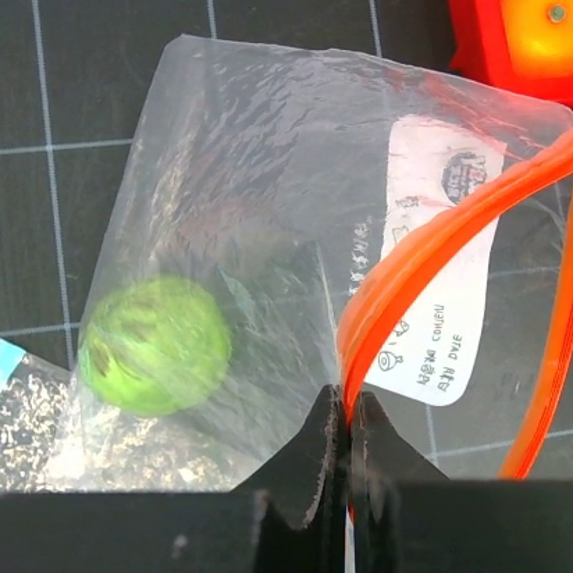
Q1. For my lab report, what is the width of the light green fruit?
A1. ~8.6cm.

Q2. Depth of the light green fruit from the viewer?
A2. ~30.1cm.

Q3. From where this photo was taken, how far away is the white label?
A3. ~27.1cm.

